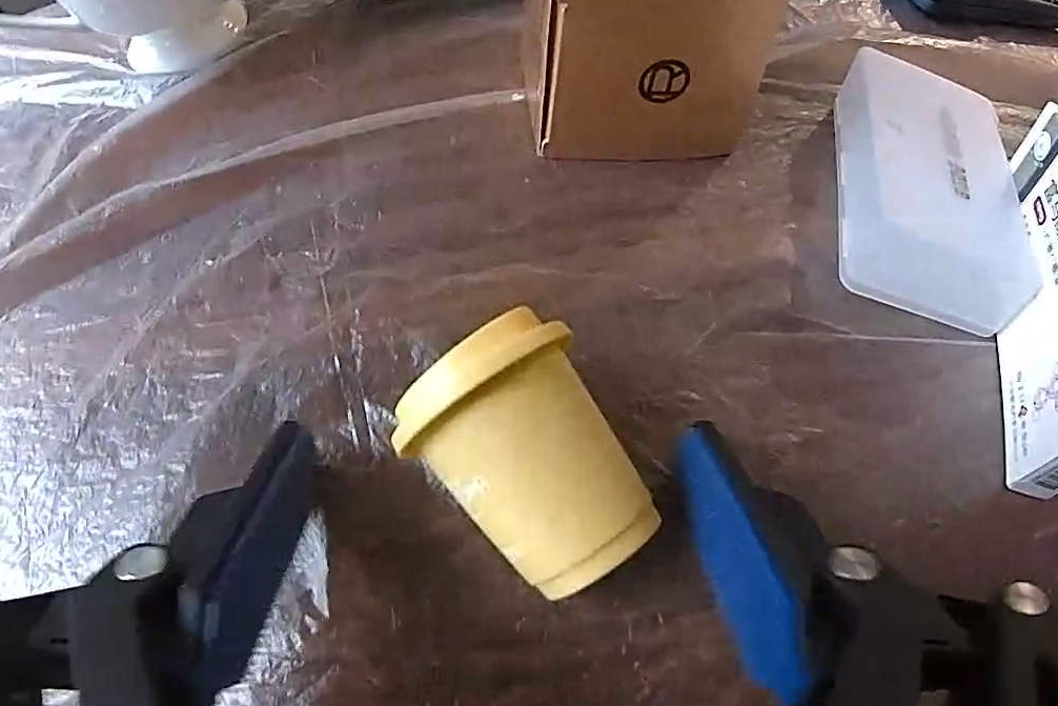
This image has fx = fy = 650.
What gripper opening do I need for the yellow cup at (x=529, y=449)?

Looks like 2.8 cm.

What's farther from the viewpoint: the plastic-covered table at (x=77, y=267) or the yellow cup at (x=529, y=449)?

The plastic-covered table is more distant.

